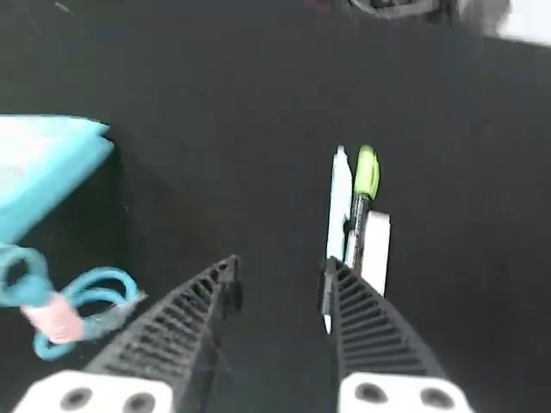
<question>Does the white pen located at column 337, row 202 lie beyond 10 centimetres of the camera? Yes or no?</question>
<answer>yes</answer>
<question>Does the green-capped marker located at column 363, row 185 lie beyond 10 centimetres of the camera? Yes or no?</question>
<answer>yes</answer>
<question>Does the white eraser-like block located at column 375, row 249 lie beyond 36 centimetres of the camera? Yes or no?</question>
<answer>no</answer>
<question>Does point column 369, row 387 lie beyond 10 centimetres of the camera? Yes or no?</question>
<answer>no</answer>
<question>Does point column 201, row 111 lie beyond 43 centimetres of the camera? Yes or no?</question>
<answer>no</answer>
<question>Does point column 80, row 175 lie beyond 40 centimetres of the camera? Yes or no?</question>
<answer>no</answer>
